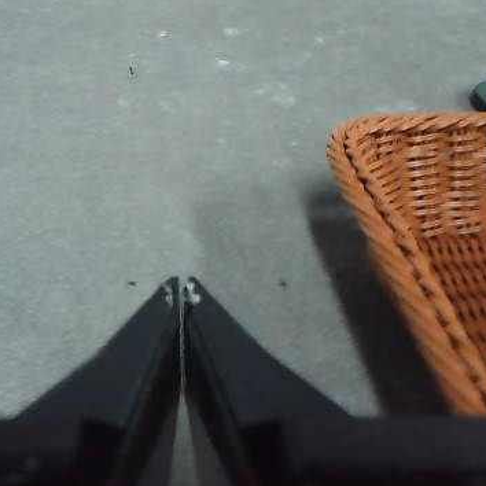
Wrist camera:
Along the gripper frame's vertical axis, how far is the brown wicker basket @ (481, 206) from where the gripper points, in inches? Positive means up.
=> -2.2
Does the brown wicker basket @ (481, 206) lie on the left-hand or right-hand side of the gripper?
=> right
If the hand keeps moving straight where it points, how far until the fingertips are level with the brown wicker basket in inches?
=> 7.0
